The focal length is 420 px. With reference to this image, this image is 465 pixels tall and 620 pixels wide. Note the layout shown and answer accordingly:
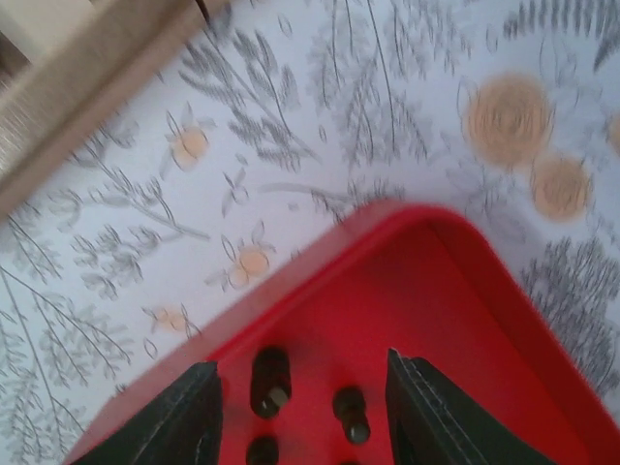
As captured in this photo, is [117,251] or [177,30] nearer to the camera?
[177,30]

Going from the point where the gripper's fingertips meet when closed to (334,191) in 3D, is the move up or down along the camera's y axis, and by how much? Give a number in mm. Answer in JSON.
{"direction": "up", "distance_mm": 53}

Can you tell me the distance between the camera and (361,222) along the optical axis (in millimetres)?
172

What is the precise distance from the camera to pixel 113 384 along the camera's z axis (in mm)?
186

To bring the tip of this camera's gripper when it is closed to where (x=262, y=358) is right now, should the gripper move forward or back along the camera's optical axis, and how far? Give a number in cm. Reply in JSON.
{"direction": "forward", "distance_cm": 8.7}

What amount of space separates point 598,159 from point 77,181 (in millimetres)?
232

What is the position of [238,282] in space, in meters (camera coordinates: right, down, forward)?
(-0.032, 0.022, 0.185)

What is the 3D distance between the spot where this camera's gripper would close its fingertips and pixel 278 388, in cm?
6.3

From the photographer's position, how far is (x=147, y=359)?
0.609 feet

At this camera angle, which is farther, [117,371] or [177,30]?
[117,371]

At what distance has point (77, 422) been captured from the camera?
7.30 inches

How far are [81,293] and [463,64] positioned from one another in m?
0.194

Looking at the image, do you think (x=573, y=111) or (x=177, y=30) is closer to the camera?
(x=177, y=30)

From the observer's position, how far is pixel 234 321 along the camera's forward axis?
0.170 meters

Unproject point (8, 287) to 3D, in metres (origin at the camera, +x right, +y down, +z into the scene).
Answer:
(-0.131, 0.024, 0.176)

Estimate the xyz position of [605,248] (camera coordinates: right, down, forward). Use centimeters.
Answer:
(14.1, 0.8, 19.8)

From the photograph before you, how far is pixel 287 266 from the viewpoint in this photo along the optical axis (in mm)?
183

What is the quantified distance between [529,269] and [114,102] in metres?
0.196

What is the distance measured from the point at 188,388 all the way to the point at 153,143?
12.6cm

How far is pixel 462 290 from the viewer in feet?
0.625

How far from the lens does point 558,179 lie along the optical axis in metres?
0.192

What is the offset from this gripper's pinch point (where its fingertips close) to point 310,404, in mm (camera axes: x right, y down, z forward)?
(0, 45, 97)

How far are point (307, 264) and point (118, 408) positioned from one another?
102 millimetres

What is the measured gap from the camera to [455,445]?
0.061m

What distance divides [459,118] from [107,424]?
196mm
